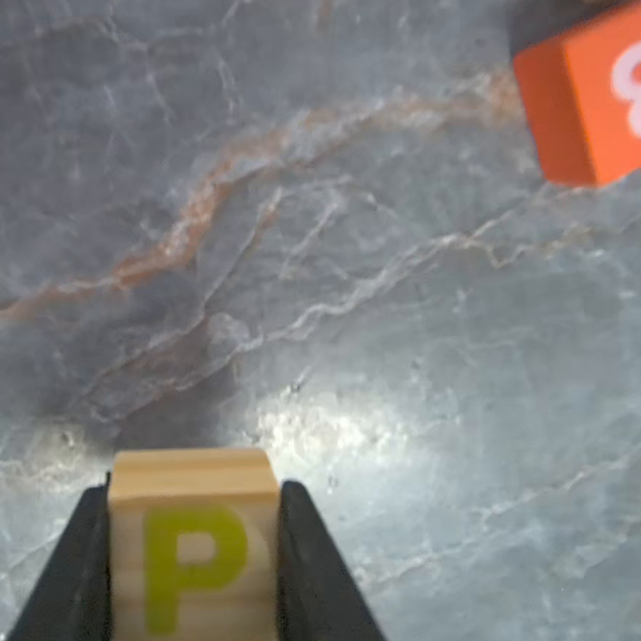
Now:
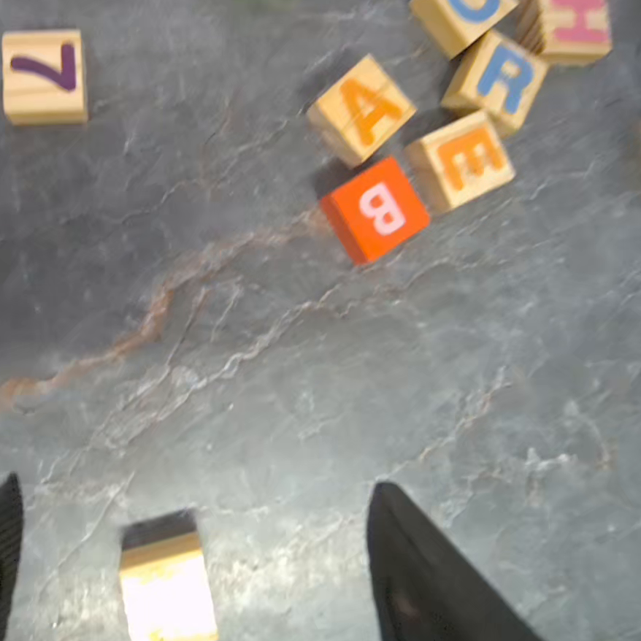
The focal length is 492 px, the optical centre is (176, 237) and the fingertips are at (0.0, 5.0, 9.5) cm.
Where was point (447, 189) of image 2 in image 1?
out of view
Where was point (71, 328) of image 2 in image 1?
[44, 230]
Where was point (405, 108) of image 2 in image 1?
out of view
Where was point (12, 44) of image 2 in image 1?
out of view
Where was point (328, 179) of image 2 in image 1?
[537, 16]
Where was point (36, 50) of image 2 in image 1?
out of view
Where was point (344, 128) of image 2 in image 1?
out of view
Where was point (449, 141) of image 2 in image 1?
out of view
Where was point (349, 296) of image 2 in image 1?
[522, 234]
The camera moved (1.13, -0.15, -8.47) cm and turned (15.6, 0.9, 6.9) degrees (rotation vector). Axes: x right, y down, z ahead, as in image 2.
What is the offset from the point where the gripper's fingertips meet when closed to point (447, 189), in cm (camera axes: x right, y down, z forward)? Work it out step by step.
Match in image 1: out of view, so can't triangulate
Estimated depth ≈ 19.3 cm
Right of the camera = (x - centre x) × depth / focal length = (447 - 176) × 19.3 / 492 = 10.6 cm
Down from the camera = (y - centre y) × depth / focal length = (189 - 237) × 19.3 / 492 = -1.9 cm
Offset = (right, down, depth) - fingertips = (10.6, -1.9, 19.3) - (0.0, 5.0, 9.5) = (10.6, -6.9, 9.8) cm
Between the fingers? no
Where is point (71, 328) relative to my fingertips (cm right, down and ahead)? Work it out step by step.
Match in image 1: (44, 230)
Lens distortion: small, but non-square pixels can throw off triangulation
Estimated depth ≈ 19.0 cm
Right of the camera ≈ -4.1 cm
Down from the camera ≈ 3.3 cm
Offset = (right, down, depth) - fingertips = (-4.1, 3.3, 19.0) - (0.0, 5.0, 9.5) = (-4.1, -1.7, 9.5) cm
Between the fingers? no
